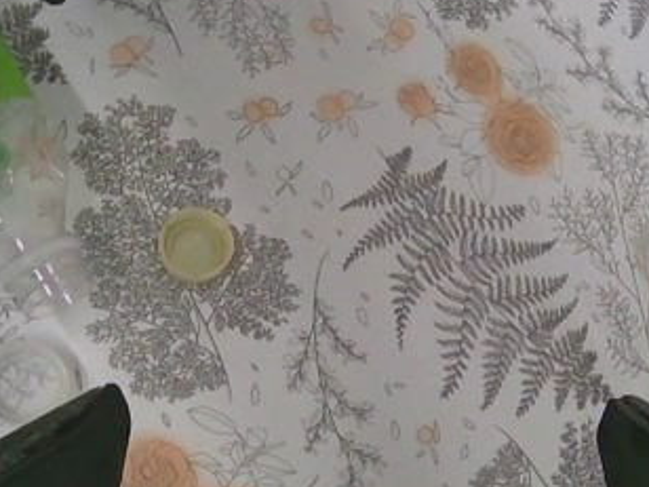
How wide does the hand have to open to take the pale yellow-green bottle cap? 0.030 m
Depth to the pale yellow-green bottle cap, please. 0.351 m
